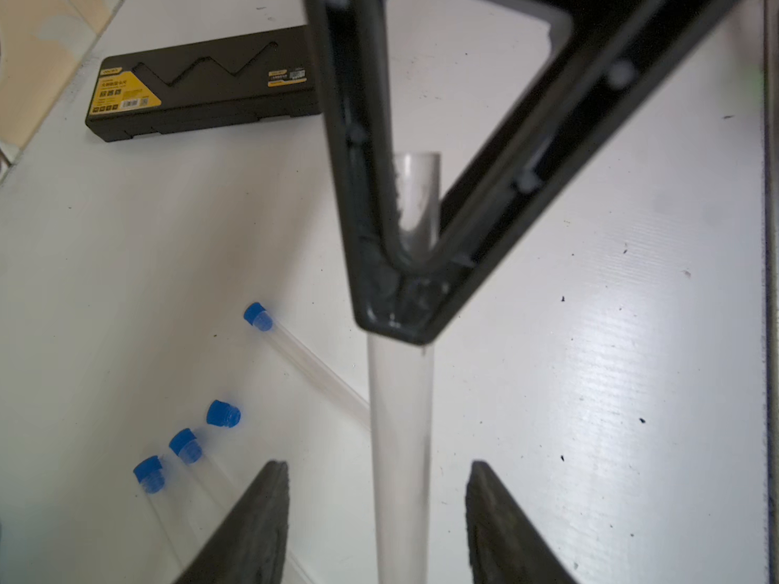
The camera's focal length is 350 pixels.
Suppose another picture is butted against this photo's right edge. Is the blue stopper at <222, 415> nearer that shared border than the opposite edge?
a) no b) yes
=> a)
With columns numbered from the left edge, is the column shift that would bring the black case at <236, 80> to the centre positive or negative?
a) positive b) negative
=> a)
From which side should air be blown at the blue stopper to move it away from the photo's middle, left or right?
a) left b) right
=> b)
